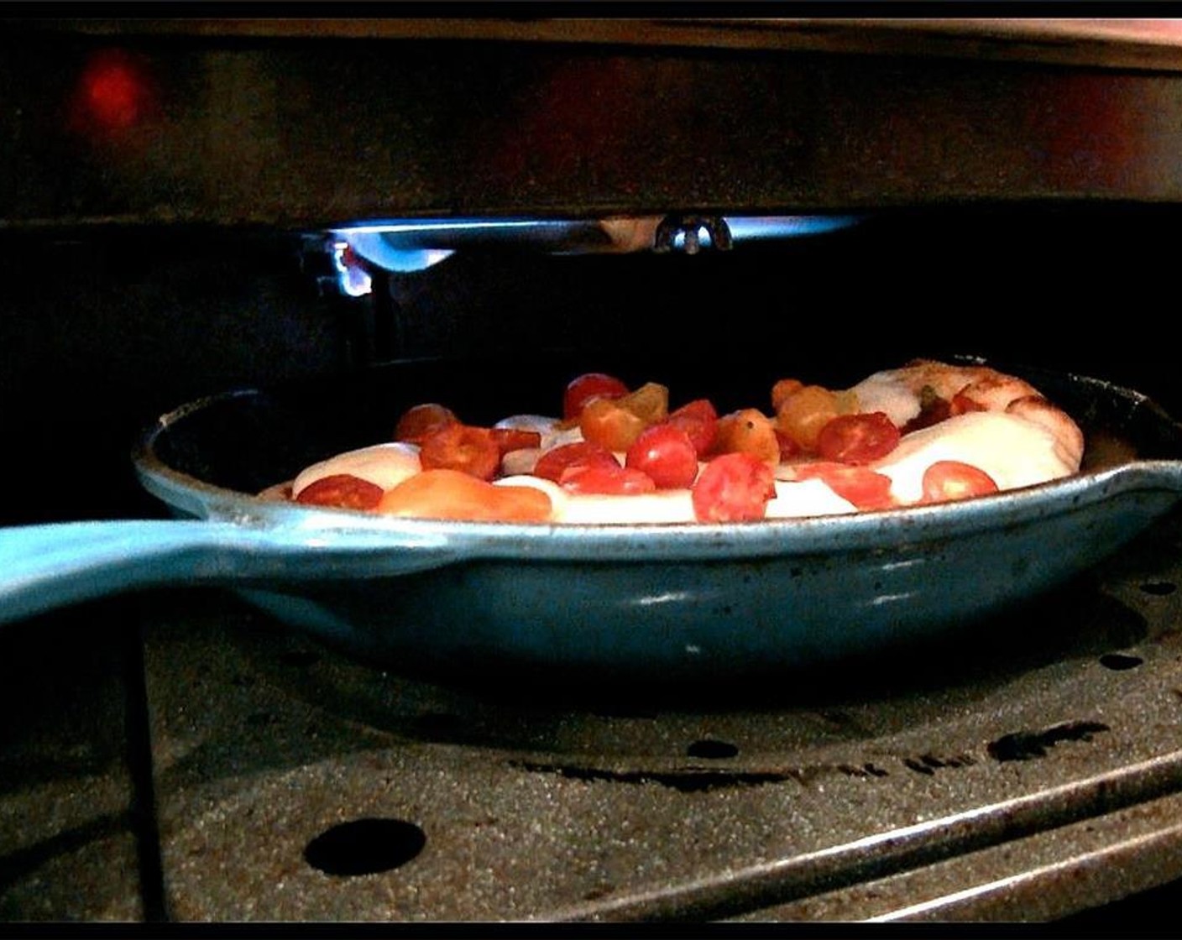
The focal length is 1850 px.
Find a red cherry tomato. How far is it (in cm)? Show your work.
Position in the image: (607, 480)
Edges: (562, 477), (656, 485)
Span in pixels = sqrt((656 - 562)^2 + (485 - 477)^2) = 94 px
True span ≈ 2.4 cm
Distance from the camera = focal length * true span / span in pixels = 1850 * 2.4 / 94 = 47.2 cm
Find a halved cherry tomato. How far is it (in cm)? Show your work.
Position in the image: (463, 499)
Edges: (383, 494), (552, 505)
Span in pixels = sqrt((552 - 383)^2 + (505 - 494)^2) = 169 px
True span ≈ 4.0 cm
Distance from the camera = focal length * true span / span in pixels = 1850 * 4.0 / 169 = 43.8 cm
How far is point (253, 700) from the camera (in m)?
0.45
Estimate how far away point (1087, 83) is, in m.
0.50
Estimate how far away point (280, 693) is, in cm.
45.0
